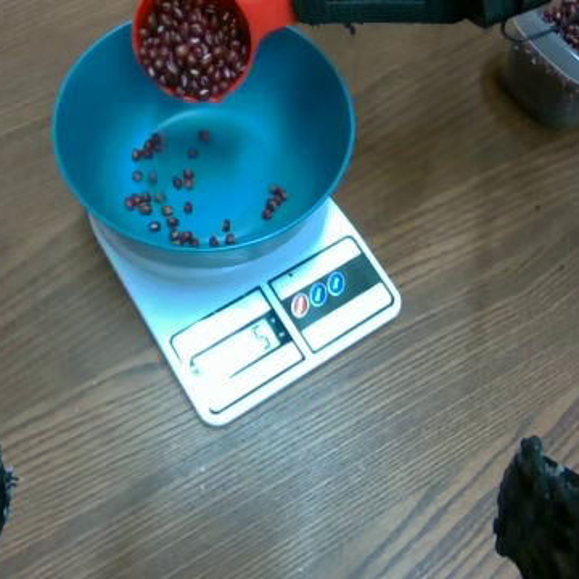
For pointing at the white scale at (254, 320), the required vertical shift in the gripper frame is down.
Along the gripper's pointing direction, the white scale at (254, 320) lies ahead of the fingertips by 0.22 m.
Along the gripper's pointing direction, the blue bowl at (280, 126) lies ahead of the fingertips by 0.30 m.
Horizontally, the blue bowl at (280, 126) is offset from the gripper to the right.
